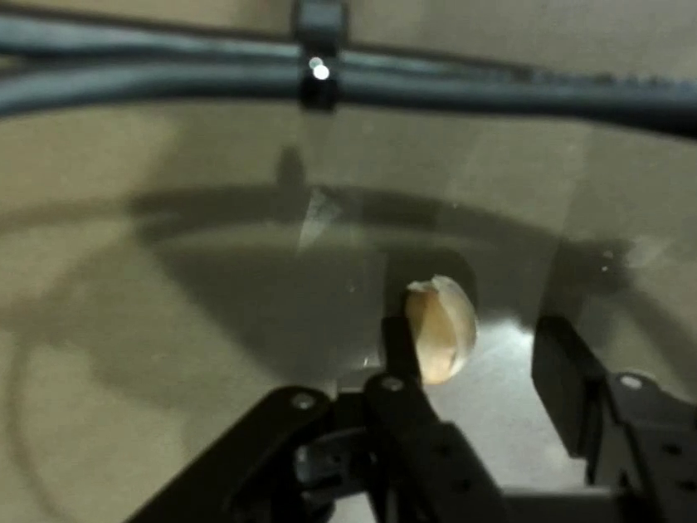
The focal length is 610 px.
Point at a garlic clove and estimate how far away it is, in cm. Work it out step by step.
Pixel: (439, 310)
Endpoints: (431, 279), (456, 373)
Size in pixels = √((456 − 431)² + (373 − 279)²) = 97 px
True size ≈ 2.7 cm
Distance from the camera = focal length × true size / size in pixels = 610 × 2.7 / 97 = 17.0 cm
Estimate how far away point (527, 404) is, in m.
0.180
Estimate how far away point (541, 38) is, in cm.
14.8
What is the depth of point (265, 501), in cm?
10.1
